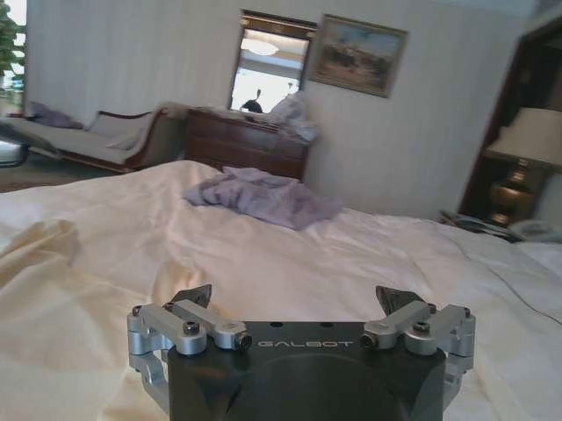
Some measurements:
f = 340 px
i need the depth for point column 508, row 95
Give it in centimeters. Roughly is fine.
302
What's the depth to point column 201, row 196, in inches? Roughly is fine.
43
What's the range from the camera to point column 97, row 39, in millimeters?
3579
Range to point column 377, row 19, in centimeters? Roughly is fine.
316
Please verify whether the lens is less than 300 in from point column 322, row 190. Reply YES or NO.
YES
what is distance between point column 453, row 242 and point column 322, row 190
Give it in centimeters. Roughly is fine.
248
